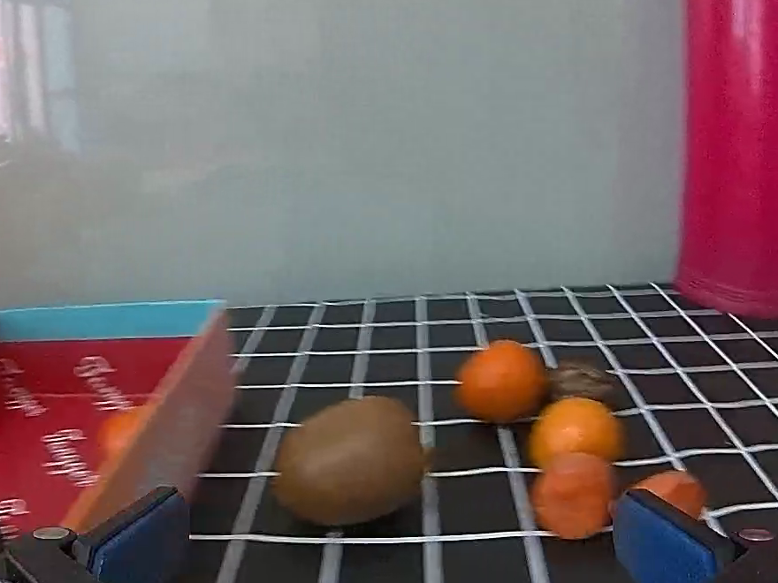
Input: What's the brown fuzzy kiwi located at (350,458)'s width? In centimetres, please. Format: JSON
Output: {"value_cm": 6.4}
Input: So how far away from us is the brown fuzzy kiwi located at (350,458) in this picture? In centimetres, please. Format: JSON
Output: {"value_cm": 25.3}
